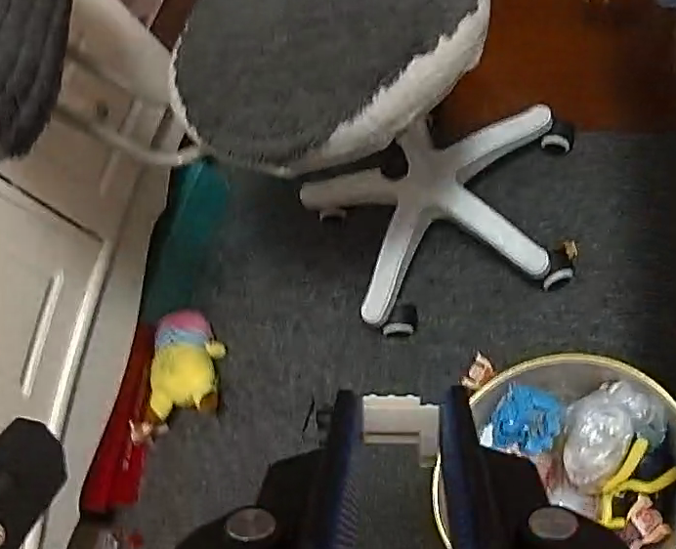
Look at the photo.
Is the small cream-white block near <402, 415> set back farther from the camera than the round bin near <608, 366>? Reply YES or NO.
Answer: NO
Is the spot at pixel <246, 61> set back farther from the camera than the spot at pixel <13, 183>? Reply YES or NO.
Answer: NO
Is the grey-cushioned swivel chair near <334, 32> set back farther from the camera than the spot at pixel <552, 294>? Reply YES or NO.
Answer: NO
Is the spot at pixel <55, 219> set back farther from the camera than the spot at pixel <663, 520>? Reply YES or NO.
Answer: YES
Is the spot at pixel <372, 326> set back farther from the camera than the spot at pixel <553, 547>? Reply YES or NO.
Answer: YES
